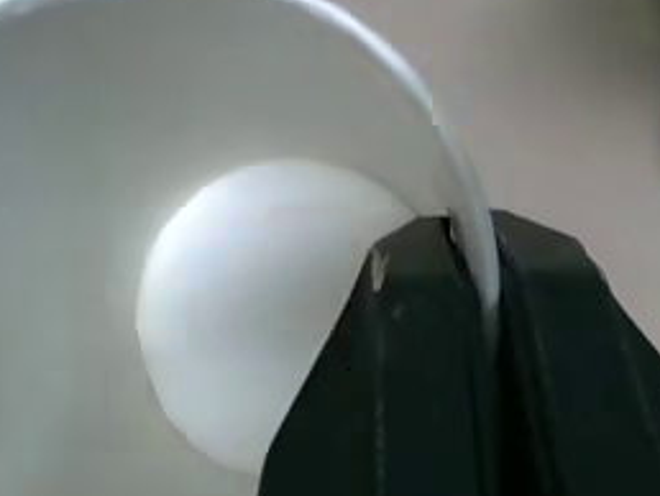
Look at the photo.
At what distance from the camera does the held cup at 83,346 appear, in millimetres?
134
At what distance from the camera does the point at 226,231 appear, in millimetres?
138
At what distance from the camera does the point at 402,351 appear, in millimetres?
70
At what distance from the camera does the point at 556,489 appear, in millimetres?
62
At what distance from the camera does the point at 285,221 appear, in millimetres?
135
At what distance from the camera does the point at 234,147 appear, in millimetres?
131
